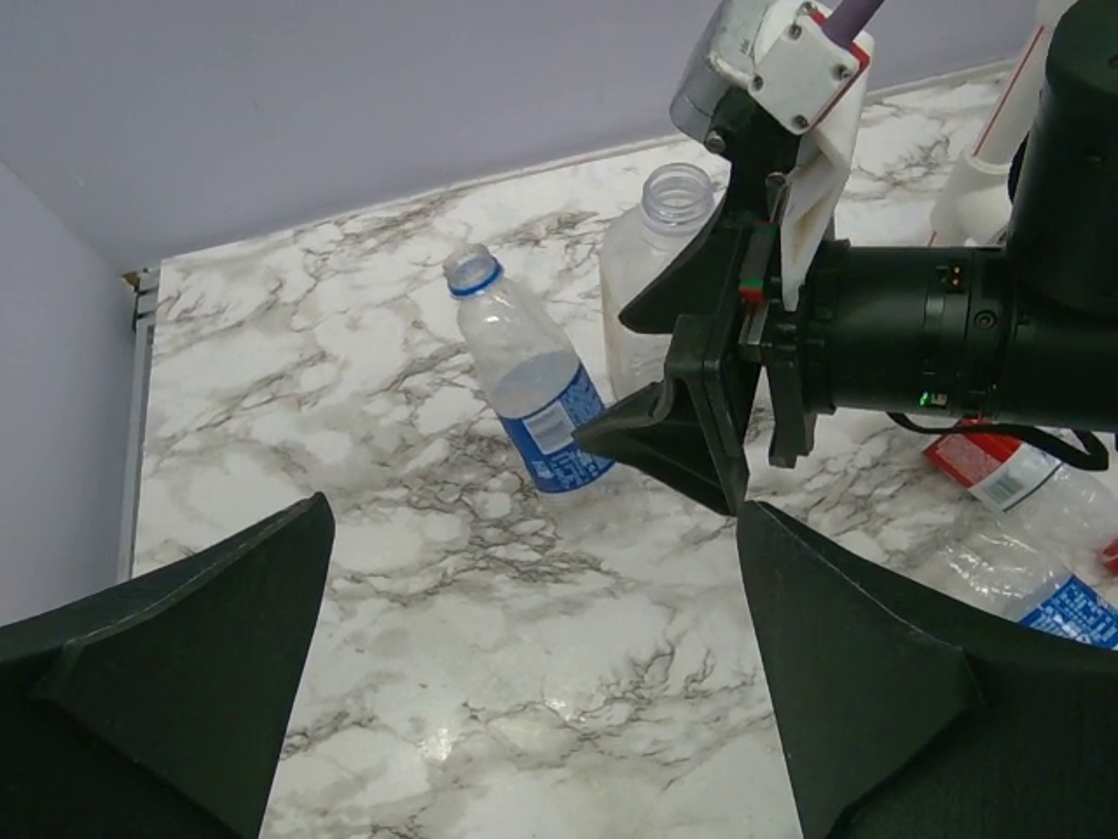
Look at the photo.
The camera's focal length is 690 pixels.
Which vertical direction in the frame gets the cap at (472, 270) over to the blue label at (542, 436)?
down
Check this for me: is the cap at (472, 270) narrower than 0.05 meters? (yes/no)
yes
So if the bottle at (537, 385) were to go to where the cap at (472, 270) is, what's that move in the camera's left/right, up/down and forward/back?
left: 0.033 meters, up: 0.060 meters and back: 0.029 meters
